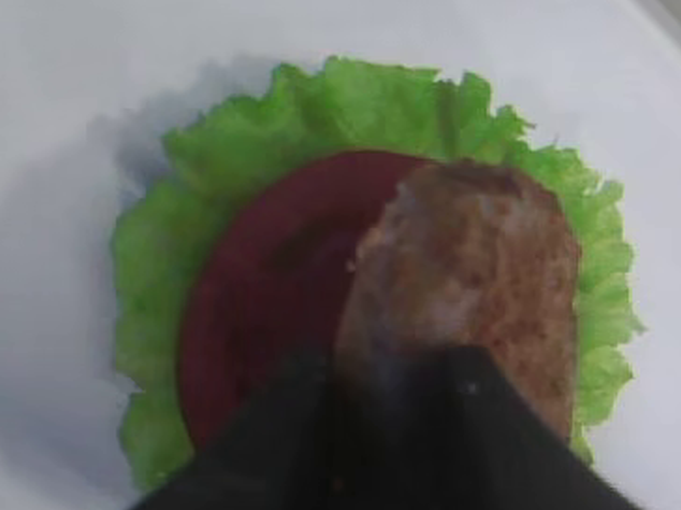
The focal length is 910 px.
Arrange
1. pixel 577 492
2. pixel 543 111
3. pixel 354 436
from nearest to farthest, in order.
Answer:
pixel 577 492 < pixel 354 436 < pixel 543 111

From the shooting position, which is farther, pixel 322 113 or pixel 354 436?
pixel 322 113

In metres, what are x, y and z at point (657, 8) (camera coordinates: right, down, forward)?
(0.082, -0.064, 0.233)

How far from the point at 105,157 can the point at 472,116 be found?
79 millimetres

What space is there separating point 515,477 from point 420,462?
32 mm

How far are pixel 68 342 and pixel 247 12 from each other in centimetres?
8.3

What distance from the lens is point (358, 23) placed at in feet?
0.70

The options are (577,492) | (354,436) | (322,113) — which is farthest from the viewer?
(322,113)

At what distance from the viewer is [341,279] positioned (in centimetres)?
18.4

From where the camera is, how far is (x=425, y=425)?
11.4cm

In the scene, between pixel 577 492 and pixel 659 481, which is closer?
pixel 577 492

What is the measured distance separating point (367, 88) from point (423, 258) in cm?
8.0

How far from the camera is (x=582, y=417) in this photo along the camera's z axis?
0.686 feet

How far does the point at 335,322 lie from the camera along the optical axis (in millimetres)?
184

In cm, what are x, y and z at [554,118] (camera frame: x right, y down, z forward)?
(5.4, -3.4, 22.6)

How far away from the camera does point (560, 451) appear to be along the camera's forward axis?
8.9 cm

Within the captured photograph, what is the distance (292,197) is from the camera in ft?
0.59

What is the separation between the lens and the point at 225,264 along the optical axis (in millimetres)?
178

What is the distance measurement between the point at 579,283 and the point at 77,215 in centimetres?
11.2

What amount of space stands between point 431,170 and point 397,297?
0.02 meters

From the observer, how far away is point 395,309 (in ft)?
0.37

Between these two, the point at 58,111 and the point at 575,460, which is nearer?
the point at 575,460

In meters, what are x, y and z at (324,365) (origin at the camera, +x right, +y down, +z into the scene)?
(-0.002, 0.014, 0.113)
